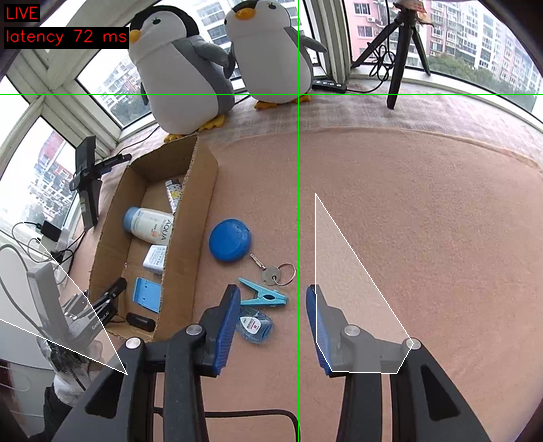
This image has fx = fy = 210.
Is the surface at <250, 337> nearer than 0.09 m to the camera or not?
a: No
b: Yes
a
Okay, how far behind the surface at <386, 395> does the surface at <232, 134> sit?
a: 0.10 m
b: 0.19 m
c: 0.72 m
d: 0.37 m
b
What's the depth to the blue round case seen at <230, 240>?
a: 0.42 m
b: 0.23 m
b
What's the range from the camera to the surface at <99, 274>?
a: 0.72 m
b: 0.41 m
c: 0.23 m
c
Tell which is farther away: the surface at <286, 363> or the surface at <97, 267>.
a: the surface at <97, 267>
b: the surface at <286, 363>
a
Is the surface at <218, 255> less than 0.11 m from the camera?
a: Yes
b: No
b
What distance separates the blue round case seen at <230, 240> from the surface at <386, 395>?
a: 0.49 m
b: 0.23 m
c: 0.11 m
b
